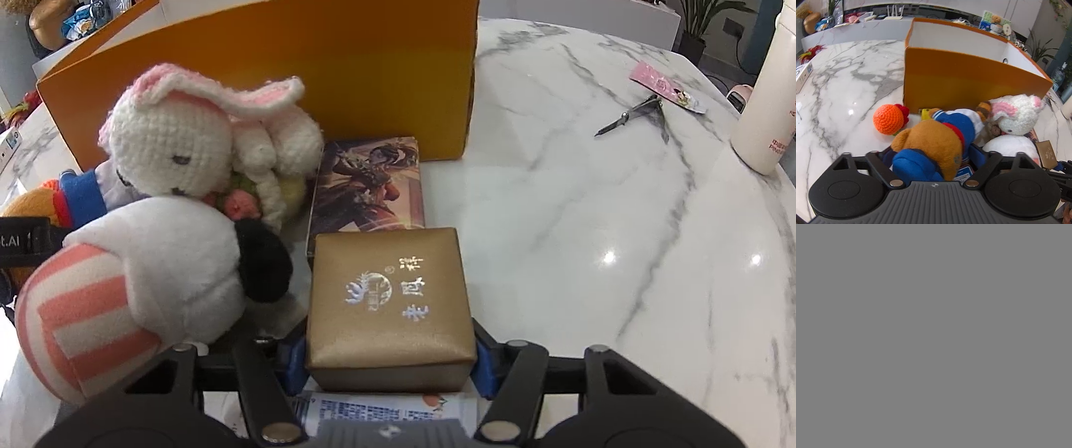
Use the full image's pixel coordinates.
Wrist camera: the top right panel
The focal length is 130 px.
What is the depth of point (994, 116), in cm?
14.7
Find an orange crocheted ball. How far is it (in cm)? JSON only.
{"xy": [890, 120], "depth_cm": 14.8}
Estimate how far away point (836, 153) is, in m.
0.140
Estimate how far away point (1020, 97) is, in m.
0.120
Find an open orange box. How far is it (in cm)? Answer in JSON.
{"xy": [968, 77], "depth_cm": 15.4}
